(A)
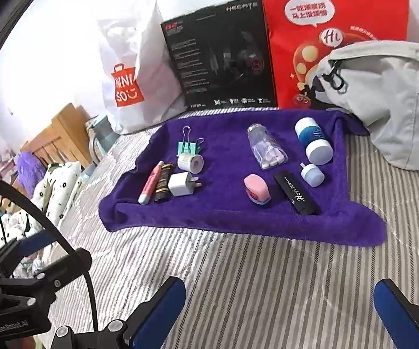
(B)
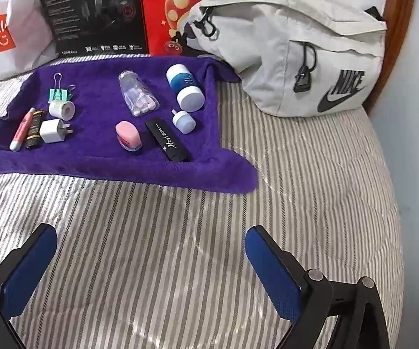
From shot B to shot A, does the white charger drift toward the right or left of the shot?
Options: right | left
right
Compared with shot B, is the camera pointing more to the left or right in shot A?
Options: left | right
left
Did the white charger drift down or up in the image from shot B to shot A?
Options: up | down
down
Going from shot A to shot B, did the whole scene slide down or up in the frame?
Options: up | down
up
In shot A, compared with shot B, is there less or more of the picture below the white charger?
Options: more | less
less
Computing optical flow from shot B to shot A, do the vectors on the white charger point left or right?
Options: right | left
right
